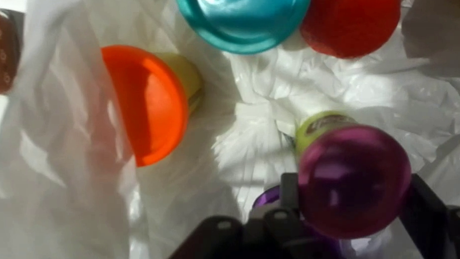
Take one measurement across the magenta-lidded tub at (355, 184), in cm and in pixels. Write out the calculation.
Physical size ≈ 4.6 cm
Edges: (298, 178), (410, 169)
Size in the image = sqrt((410 - 298)^2 + (178 - 169)^2) = 112 px
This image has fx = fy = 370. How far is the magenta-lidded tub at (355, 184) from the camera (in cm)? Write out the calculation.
Distance = focal length * physical size / size in the image = 370 * 4.6 / 112 = 15.2 cm
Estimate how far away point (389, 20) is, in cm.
15.0
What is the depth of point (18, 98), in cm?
10.4
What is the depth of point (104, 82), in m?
0.131
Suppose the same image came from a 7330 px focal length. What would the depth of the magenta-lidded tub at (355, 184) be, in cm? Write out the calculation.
Distance = focal length * physical size / size in the image = 7330 * 4.6 / 112 = 301.1 cm
